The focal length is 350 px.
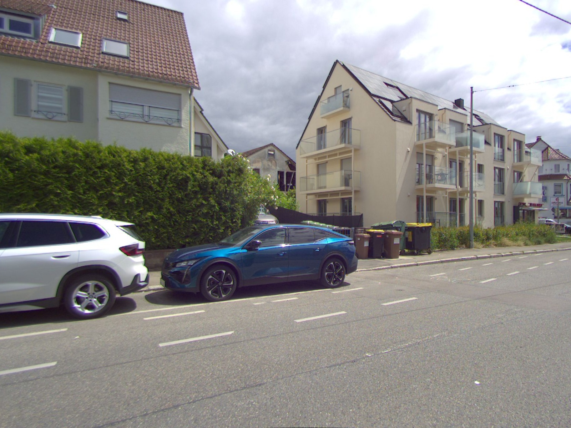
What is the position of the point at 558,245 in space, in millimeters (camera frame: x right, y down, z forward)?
(16123, 1762, 19698)

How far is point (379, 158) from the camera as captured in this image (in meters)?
22.4

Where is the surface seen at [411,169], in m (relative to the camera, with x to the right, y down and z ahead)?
(8.21, -2.77, 22.41)

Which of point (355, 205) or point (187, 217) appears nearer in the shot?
point (187, 217)

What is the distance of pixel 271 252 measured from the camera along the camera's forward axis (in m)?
7.58

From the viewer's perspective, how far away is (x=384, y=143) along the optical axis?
870 inches

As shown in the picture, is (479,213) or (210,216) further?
(479,213)

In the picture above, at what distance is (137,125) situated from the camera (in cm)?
1574

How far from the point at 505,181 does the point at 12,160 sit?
33199 mm

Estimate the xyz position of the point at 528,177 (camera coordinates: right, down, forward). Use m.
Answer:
(23.45, -3.39, 32.39)

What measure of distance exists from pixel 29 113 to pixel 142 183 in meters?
9.32

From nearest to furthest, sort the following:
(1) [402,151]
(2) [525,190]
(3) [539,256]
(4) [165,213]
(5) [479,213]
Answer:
(4) [165,213], (3) [539,256], (1) [402,151], (5) [479,213], (2) [525,190]

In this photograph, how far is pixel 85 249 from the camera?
5859mm

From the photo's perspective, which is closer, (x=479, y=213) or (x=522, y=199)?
(x=479, y=213)

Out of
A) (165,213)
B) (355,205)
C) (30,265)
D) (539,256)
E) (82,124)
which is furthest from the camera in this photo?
(355,205)

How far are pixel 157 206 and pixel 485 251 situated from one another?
44.8 feet

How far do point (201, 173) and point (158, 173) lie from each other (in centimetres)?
130

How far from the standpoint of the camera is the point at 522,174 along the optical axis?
3164 cm

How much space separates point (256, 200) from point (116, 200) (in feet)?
14.2

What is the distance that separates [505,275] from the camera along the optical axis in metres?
9.38

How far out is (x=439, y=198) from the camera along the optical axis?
24.1 m

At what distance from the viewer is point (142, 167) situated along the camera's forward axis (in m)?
9.93

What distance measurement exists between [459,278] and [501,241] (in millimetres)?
13450
